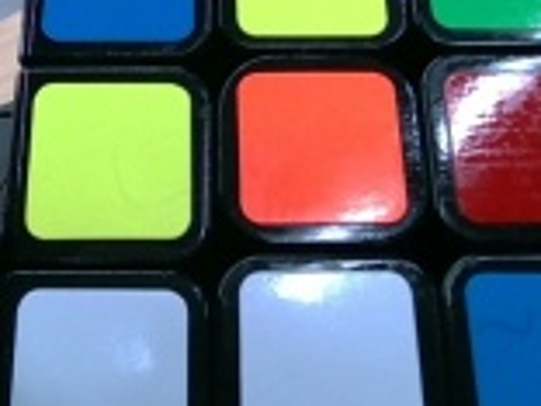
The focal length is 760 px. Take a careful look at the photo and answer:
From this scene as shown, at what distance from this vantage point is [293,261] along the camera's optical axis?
0.245 feet

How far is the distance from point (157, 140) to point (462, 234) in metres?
0.032

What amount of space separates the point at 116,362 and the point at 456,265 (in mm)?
34

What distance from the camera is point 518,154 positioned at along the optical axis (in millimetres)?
79

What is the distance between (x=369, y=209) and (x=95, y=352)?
0.099ft

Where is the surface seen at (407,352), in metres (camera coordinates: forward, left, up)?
(0.071, -0.012, -0.013)

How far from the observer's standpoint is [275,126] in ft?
0.259

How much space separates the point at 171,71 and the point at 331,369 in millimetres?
35

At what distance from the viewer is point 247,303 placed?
7.3cm

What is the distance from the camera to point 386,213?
3.02 inches

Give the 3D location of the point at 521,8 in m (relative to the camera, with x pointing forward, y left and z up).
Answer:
(0.085, -0.028, 0.022)

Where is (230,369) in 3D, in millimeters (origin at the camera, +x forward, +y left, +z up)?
(71, 4, -15)

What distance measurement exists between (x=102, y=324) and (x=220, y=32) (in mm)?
33

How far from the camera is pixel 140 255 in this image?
0.075m

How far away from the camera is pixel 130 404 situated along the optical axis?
2.78 inches

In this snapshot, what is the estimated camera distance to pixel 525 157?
0.079 metres

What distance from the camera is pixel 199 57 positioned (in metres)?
0.081
